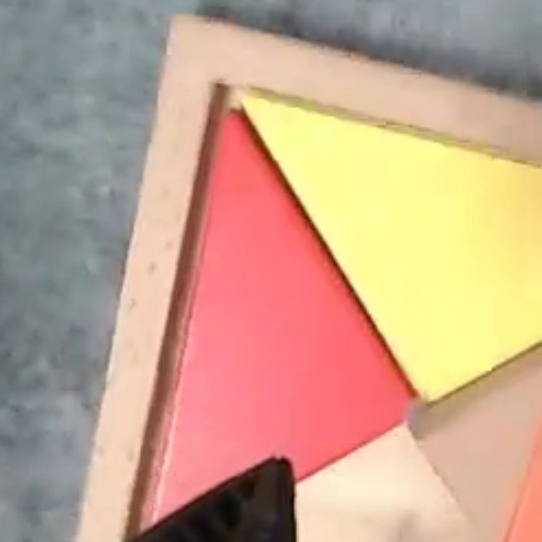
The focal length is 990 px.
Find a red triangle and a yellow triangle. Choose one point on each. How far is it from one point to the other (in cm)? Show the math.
Red triangle: pixel (286, 374), depth ≈ 20.0 cm
Yellow triangle: pixel (475, 253), depth ≈ 19.1 cm
Difference across the image ≈ 4.4 cm
Depth difference = 20.0 - 19.1 = 0.9 cm
Straight-line distance = √(difference across the image² + depth difference²) = √(4.4² + 0.9²) = 4.5 cm
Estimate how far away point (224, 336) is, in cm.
20.1
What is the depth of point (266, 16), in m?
0.20
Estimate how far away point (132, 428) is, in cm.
20.6
